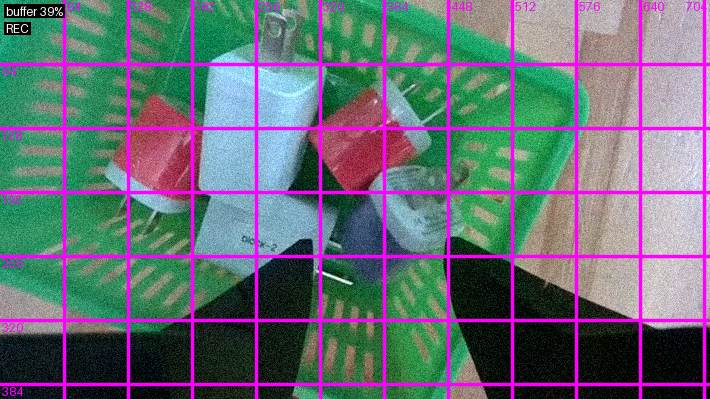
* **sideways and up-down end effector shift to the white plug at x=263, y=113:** 3.7 cm left, 4.1 cm up
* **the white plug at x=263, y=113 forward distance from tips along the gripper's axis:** 1.3 cm
